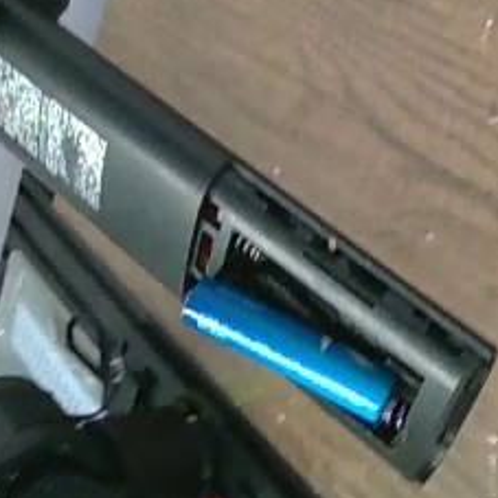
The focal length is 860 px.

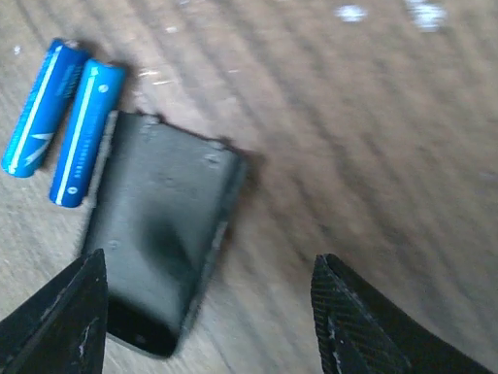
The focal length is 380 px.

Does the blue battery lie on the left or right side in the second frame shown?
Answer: left
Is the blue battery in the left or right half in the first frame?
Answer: right
